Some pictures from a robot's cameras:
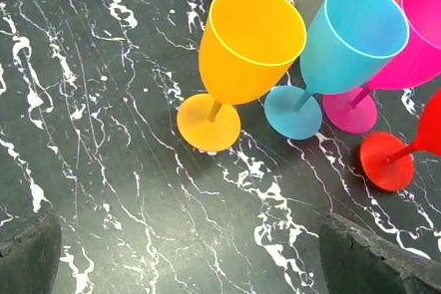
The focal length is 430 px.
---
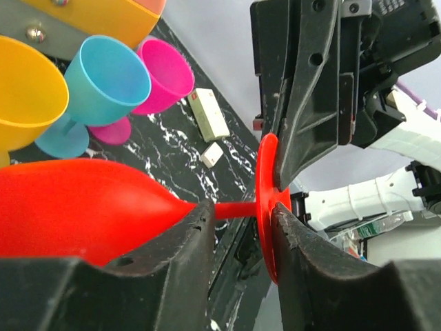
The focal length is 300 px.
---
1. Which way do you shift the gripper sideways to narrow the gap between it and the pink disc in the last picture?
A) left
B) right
A
